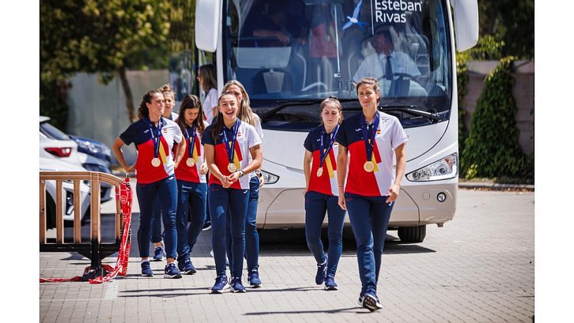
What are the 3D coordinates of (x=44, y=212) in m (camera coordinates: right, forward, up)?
(-2.32, 15.43, -0.49)

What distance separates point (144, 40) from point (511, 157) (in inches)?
568

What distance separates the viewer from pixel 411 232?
19.4m

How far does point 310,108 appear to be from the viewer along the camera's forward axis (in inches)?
692

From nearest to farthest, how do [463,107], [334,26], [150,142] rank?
[150,142]
[334,26]
[463,107]

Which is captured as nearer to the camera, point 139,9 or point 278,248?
point 278,248

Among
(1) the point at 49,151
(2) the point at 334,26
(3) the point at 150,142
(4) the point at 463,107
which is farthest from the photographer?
(4) the point at 463,107

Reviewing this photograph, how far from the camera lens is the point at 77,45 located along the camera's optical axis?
42.4m

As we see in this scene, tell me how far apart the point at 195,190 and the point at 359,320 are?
411 cm

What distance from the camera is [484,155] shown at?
32775 millimetres

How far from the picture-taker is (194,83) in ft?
75.4

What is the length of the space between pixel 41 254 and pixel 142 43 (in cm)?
2595

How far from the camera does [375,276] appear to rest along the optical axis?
1275 centimetres

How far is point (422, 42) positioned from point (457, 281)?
3934mm

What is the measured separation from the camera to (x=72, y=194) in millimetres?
20546

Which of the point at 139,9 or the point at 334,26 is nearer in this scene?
the point at 334,26

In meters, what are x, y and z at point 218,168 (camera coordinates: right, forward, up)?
(-0.59, 13.90, -0.06)

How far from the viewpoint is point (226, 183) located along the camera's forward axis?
13610mm

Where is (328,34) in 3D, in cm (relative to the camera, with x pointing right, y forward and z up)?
(46, 1786, 140)

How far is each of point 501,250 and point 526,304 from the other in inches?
220

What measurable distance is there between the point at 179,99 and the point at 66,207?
828cm

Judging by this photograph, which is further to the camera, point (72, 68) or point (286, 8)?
point (72, 68)

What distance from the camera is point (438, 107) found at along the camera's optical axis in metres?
17.9
